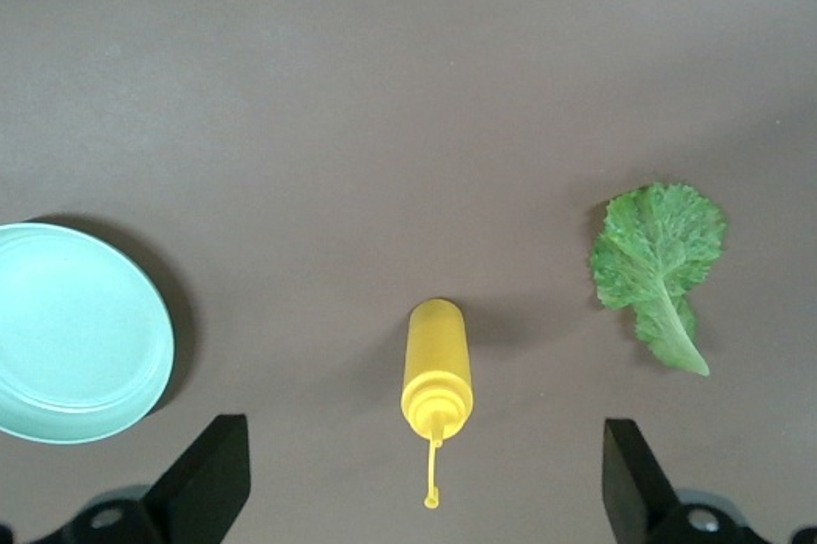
Operator: How far are you from the green lettuce leaf at column 657, row 248? Measure from the fingertips.
A. 0.244m
B. 0.379m
Robot: B
Operator: how far forward along the tool axis is the yellow squeeze bottle at column 438, row 398 relative to the finger tips
A. 0.416m
B. 0.805m
C. 0.111m
D. 0.215m
Robot: D
